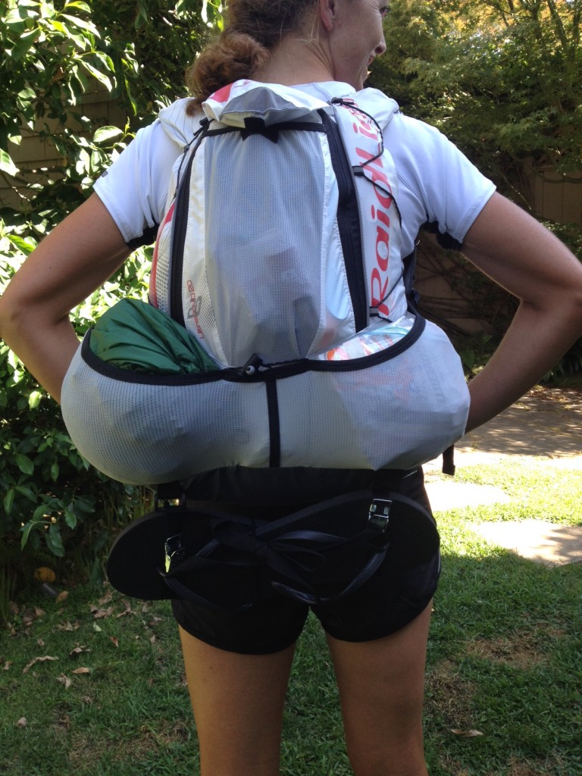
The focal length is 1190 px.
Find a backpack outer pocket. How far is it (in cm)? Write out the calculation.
Location: (245, 414)
Endpoints: (67, 427), (467, 402)
Apparent span = √((467 − 67)² + (427 − 402)²) = 401 px
Actual span ≈ 43.6 cm
Depth = focal length × actual span ÷ apparent span = 1190 × 43.6 ÷ 401 = 129.4 cm
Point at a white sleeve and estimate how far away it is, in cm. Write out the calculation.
Location: (433, 183)
Endpoints: (401, 115), (461, 242)
Apparent span = √((461 − 401)² + (242 − 115)²) = 140 px
Actual span ≈ 16.9 cm
Depth = focal length × actual span ÷ apparent span = 1190 × 16.9 ÷ 140 = 143.7 cm
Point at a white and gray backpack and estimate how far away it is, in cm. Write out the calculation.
Location: (276, 308)
Endpoints: (229, 465), (338, 99)
Apparent span = √((338 − 229)² + (465 − 99)²) = 382 px
Actual span ≈ 41.6 cm
Depth = focal length × actual span ÷ apparent span = 1190 × 41.6 ÷ 382 = 129.6 cm
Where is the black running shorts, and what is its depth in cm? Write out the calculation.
Location: (288, 612)
Endpoints: (173, 601), (439, 556)
Apparent span = √((439 − 173)² + (601 − 556)²) = 270 px
Actual span ≈ 32.4 cm
Depth = focal length × actual span ÷ apparent span = 1190 × 32.4 ÷ 270 = 142.8 cm
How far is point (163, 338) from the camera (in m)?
1.311
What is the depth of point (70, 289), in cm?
146.9
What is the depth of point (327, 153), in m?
1.310
